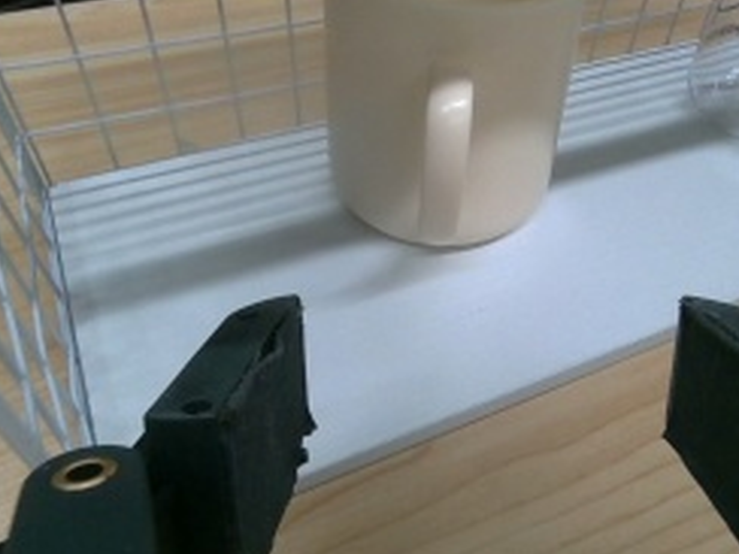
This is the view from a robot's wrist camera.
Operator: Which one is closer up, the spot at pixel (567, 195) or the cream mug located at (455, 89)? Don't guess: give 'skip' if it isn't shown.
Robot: cream mug located at (455, 89)
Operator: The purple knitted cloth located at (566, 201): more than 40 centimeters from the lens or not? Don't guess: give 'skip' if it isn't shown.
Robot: skip
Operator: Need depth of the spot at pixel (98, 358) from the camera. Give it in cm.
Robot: 20.9
